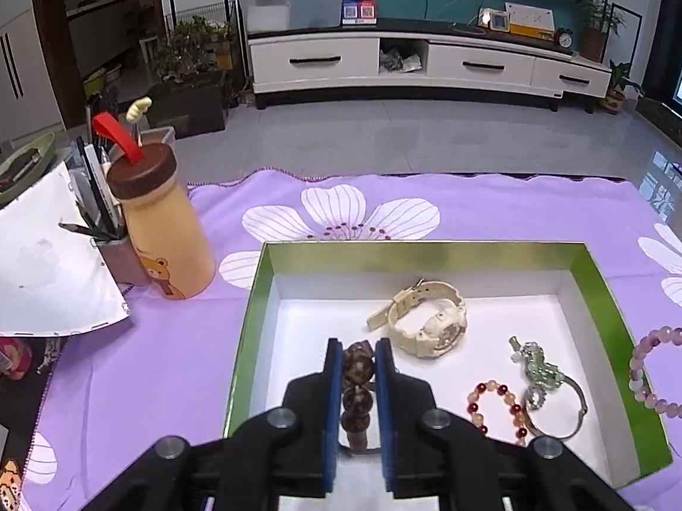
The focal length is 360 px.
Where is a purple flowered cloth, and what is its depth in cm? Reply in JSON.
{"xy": [144, 378], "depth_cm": 26.2}
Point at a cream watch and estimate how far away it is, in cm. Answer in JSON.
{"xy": [443, 330], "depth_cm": 25.9}
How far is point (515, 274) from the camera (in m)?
0.301
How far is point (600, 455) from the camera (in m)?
0.209
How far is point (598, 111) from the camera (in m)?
1.929
